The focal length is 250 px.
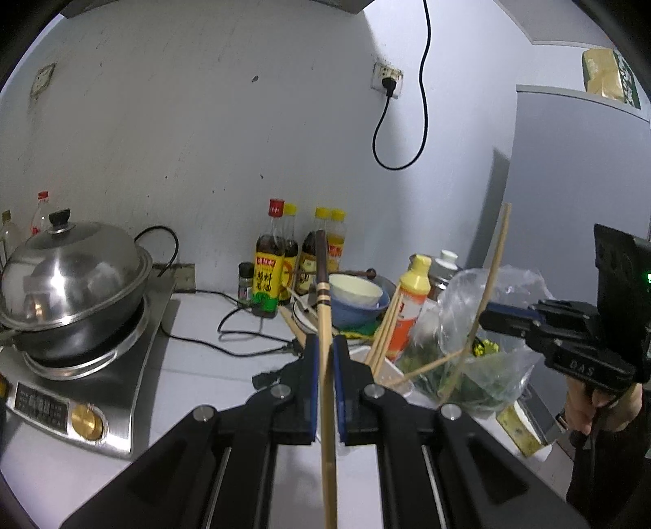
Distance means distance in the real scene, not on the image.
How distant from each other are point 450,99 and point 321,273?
0.826m

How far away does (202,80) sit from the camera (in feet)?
1.240

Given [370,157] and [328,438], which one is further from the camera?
[370,157]

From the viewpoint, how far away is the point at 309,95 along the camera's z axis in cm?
47.6

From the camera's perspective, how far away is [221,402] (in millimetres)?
326

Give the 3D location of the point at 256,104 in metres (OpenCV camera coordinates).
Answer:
(-0.150, -0.389, 0.450)

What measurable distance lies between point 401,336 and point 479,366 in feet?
0.500

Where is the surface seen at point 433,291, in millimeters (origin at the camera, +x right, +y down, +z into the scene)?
(223, 30, 469)

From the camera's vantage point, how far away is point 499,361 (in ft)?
0.866

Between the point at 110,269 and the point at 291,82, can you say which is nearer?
the point at 110,269

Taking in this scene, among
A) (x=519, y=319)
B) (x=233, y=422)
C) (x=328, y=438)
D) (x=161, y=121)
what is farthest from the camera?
(x=161, y=121)

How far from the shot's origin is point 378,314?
47.9cm

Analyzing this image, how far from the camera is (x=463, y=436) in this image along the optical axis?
0.170 feet

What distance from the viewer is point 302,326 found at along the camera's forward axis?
19.12 inches

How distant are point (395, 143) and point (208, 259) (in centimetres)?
58.5

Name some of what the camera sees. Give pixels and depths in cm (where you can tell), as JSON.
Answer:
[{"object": "cooker", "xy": [81, 391]}, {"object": "sauce bottles", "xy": [269, 269], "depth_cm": 50.3}, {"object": "lidded wok", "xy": [69, 281]}, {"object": "white basket", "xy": [393, 374], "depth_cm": 31.1}, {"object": "dark-tipped chopstick", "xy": [324, 326], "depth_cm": 13.3}]

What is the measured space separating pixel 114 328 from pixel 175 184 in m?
0.364

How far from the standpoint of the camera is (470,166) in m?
0.717
